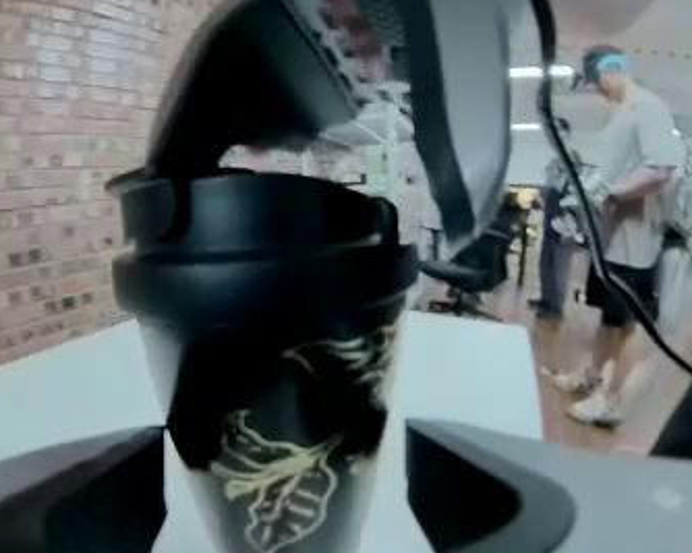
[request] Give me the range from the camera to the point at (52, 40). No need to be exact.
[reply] Roughly 563 mm from the viewpoint.
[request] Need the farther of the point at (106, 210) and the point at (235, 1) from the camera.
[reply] The point at (106, 210), I'd say.
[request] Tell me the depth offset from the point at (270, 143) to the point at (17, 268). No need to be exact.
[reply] by 465 mm
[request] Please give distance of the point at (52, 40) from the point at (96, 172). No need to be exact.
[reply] That's roughly 489 mm.
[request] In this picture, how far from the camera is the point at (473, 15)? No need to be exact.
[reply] 59 mm or so.
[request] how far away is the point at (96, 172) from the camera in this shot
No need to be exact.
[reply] It's about 803 mm away.
